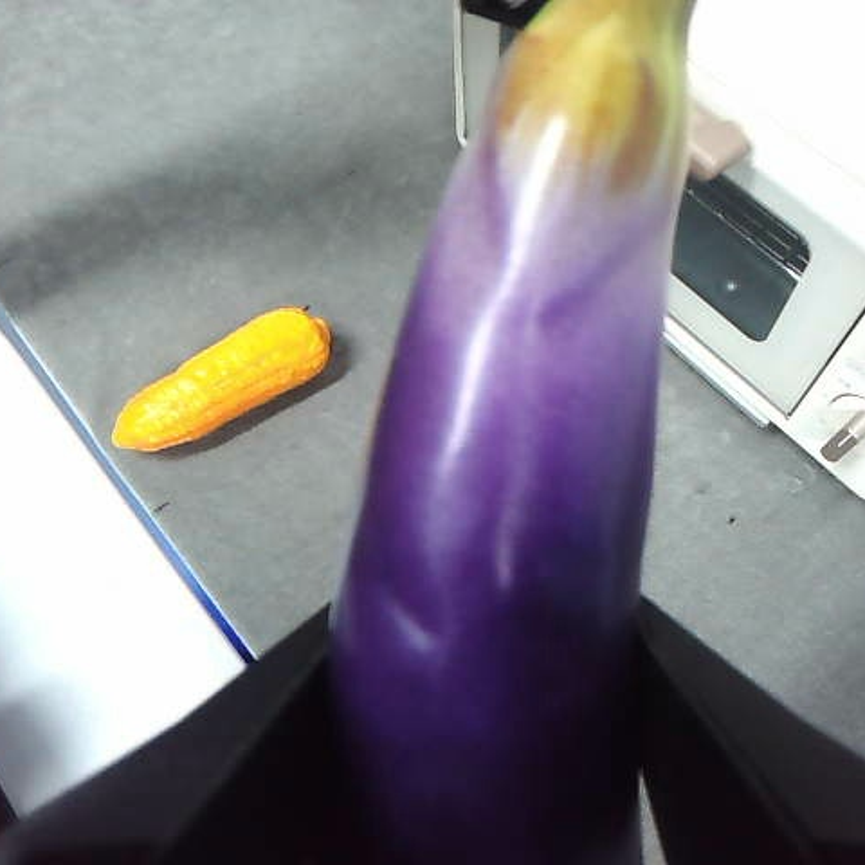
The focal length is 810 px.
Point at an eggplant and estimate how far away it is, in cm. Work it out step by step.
Location: (510, 487)
Opposite edges: (377, 419), (655, 439)
Size in pixels = √((655 - 377)² + (439 - 419)²) = 279 px
True size ≈ 3.0 cm
Depth = focal length × true size / size in pixels = 810 × 3.0 / 279 = 8.7 cm
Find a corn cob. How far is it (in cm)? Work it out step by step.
Location: (224, 381)
Opposite edges: (112, 439), (329, 326)
Size in pixels = √((329 - 112)² + (439 - 326)²) = 245 px
True size ≈ 14.1 cm
Depth = focal length × true size / size in pixels = 810 × 14.1 / 245 = 46.6 cm
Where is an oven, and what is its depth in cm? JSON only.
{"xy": [828, 271], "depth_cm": 37.7}
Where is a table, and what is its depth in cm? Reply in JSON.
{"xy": [197, 163], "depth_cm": 59.5}
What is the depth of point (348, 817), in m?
0.09
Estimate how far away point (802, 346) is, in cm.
42.2
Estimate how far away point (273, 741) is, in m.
0.09
